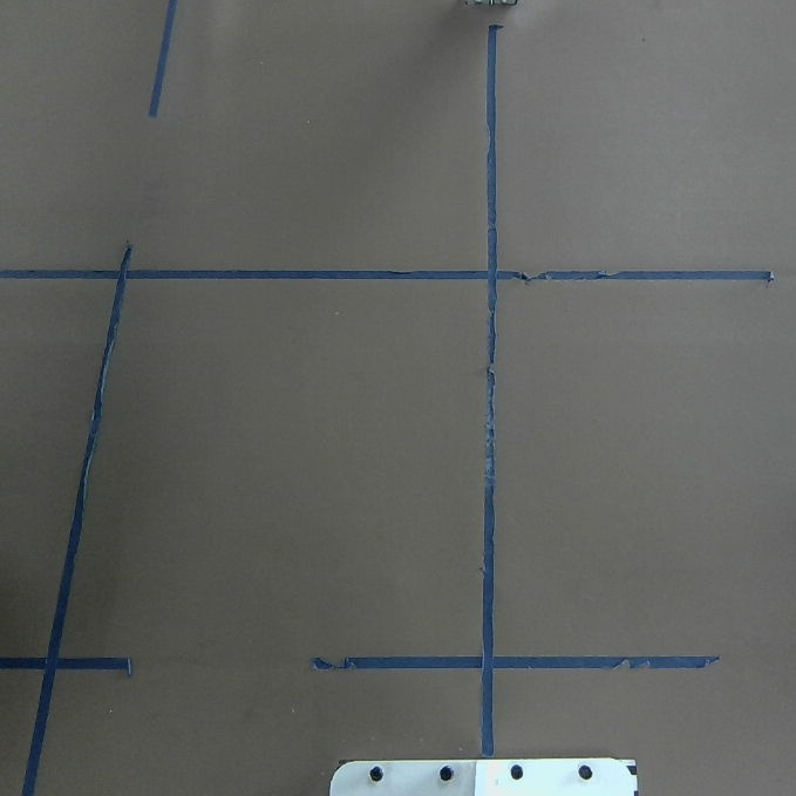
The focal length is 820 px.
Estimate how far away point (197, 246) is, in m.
0.904
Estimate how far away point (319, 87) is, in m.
0.986
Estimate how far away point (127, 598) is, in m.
0.774
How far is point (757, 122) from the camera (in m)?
0.976
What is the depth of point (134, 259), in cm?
89.9
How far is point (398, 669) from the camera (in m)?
0.755
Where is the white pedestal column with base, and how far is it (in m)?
(422, 776), 0.710 m
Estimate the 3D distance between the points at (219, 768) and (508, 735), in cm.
25.6
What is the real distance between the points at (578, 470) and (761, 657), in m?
0.242
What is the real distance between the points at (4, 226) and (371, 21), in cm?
49.1
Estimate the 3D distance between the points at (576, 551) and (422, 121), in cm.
53.1
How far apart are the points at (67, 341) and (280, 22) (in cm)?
47.1
